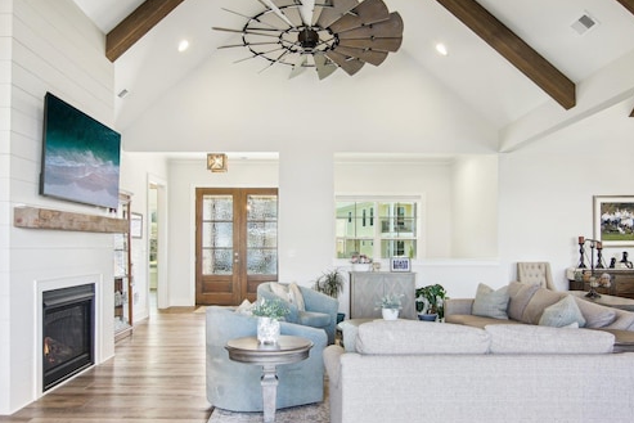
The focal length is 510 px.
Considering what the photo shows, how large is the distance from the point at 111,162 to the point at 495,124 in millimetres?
5238

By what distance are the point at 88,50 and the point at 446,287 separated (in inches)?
217

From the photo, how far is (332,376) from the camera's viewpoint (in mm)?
2806

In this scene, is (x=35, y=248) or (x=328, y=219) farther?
(x=328, y=219)

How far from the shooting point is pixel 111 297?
566cm

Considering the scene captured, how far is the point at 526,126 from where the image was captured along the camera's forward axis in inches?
261

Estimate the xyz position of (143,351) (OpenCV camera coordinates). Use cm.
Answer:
(-205, 166, 598)

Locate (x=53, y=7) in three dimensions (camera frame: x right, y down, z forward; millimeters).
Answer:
(-2260, -1750, 4434)

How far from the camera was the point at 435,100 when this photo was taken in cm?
751

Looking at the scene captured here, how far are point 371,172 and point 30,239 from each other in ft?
21.5

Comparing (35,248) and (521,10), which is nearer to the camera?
(35,248)

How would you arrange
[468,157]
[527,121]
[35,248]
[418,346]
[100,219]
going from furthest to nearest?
1. [468,157]
2. [527,121]
3. [100,219]
4. [35,248]
5. [418,346]

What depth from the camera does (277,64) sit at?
7.50 m

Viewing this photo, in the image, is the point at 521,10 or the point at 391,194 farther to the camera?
the point at 391,194

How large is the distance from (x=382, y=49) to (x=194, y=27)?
271 cm

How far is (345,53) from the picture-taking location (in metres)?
4.95

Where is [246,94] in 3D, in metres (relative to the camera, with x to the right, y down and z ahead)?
(-1.01, -1.67, 7.40)

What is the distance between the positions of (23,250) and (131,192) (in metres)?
3.72

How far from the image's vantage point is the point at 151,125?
24.0 ft

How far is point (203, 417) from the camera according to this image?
3786 mm

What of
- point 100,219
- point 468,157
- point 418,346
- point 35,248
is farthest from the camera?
point 468,157

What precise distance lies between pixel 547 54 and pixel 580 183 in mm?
3005

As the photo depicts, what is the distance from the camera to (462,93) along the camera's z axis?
736 centimetres
